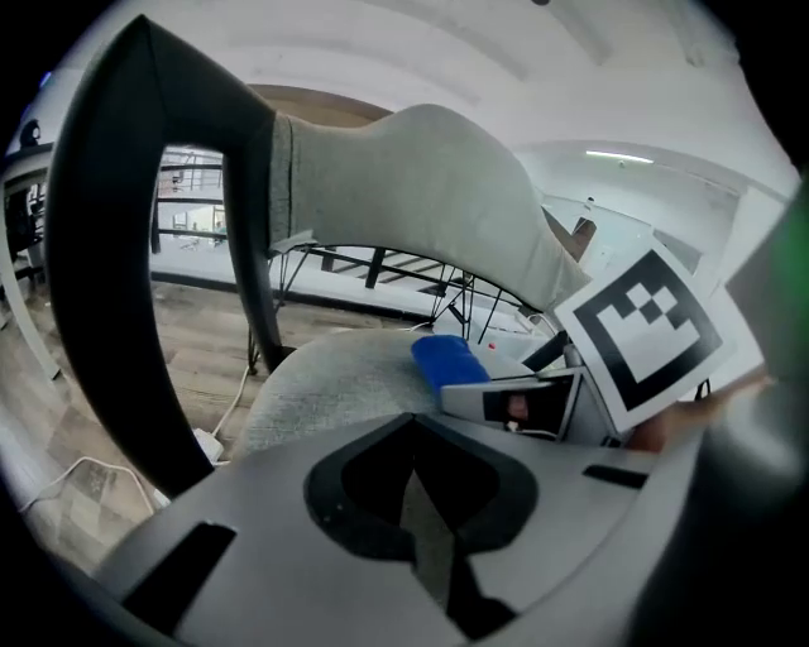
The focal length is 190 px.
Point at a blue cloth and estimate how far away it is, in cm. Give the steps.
Location: (445, 358)
Opposite edges: (424, 377), (469, 350)
Span in pixels = √((469 − 424)² + (377 − 350)²) = 52 px
Real span ≈ 5.3 cm
Depth = focal length × real span / span in pixels = 190 × 5.3 / 52 = 19.4 cm
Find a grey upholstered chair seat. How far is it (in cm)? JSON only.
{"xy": [344, 378], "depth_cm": 16.6}
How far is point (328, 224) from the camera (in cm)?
18.4
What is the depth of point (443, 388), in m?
0.160
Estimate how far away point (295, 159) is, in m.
0.104
